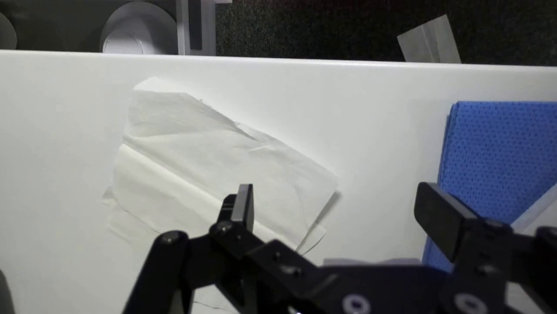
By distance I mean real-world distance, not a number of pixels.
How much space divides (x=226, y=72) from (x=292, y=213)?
13.8 cm

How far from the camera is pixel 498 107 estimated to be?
8.01 inches

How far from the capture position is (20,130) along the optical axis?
33.8cm

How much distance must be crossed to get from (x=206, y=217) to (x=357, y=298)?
9.65 inches

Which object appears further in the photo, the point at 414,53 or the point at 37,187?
the point at 414,53

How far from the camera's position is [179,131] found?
0.282 metres

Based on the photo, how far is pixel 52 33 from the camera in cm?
52.6

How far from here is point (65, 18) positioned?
0.513m

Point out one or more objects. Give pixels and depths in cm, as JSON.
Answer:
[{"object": "blue placemat", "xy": [500, 157], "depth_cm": 21.4}]

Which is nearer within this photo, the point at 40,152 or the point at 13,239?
the point at 40,152

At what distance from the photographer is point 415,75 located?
0.729 ft

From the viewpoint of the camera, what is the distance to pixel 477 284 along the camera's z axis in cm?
7.5

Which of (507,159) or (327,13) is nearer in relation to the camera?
(507,159)

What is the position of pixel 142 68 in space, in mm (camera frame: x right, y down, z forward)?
(-123, -83, 280)

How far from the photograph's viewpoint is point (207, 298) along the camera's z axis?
327 millimetres

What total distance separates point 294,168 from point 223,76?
0.102m

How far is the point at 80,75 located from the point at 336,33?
926mm

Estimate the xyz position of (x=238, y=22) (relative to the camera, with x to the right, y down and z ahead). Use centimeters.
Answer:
(-13.5, -50.7, 112.8)
